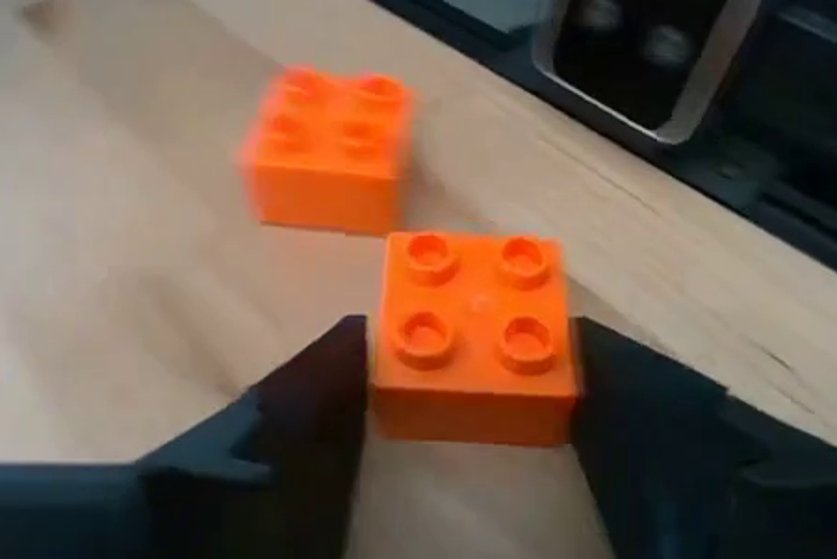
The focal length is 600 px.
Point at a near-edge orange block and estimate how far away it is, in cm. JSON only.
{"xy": [472, 357], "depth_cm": 9.5}
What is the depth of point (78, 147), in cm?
15.6
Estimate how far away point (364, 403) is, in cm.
10.0
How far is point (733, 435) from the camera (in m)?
0.064
